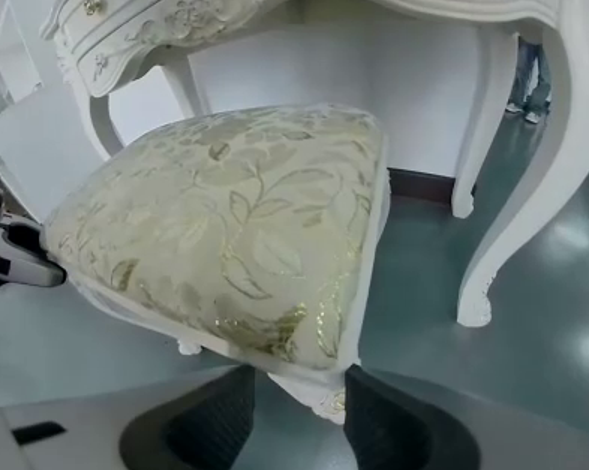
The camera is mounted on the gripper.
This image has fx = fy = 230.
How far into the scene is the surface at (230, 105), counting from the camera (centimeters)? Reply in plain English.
About 77.7 cm.
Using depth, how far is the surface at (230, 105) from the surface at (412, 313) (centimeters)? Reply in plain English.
About 89.6 cm apart.
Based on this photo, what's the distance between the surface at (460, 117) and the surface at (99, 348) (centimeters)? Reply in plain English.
About 124.1 cm, straight-line.
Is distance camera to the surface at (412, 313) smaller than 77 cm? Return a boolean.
true
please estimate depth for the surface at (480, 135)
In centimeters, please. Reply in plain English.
Estimated at 44.8 cm.
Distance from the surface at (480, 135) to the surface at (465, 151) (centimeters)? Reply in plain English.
Looks like 8.0 cm.
